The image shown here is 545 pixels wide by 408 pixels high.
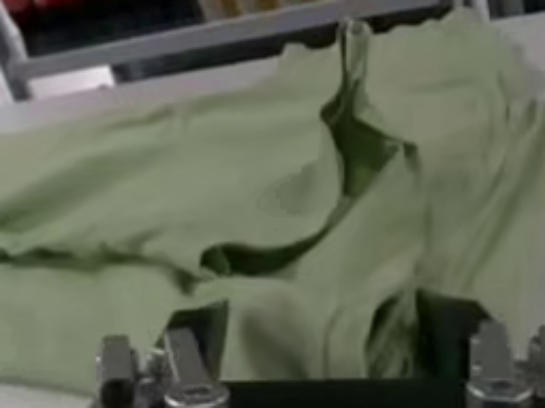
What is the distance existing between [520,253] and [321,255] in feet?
0.264

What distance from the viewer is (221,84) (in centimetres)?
60.3

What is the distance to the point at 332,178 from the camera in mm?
351

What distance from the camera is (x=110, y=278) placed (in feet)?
1.083

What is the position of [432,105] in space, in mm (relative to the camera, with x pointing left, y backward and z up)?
(-92, -400, 57)

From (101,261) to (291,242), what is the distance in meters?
0.098

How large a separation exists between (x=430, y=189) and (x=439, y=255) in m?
0.049

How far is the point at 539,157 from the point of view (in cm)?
32.6

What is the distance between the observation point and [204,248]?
1.060ft

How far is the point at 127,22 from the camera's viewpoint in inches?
51.60

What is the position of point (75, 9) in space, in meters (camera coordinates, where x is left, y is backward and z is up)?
(0.369, -1.336, 0.368)

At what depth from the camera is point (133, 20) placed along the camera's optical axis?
1.302 metres

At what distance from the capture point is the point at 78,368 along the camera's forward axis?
286mm

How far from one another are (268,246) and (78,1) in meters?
1.139
